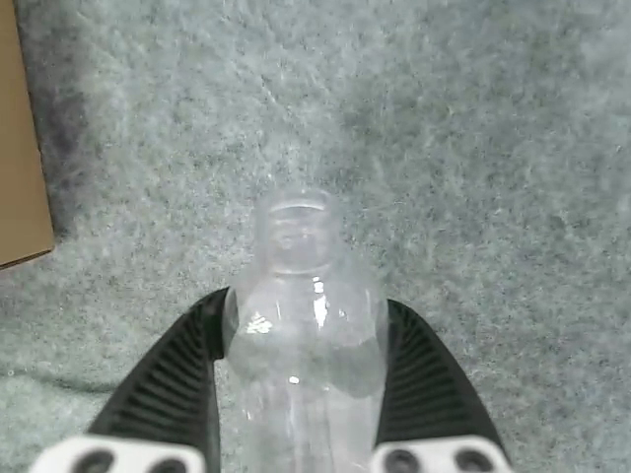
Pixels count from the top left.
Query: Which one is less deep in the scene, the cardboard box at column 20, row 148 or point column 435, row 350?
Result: Point column 435, row 350
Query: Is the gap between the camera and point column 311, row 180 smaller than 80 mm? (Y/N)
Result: N
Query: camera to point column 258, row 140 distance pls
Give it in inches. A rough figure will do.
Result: 7 in
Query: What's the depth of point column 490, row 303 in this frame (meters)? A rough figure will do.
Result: 0.20 m
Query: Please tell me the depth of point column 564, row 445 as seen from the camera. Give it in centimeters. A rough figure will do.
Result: 20 cm
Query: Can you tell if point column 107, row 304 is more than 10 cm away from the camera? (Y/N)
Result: Y
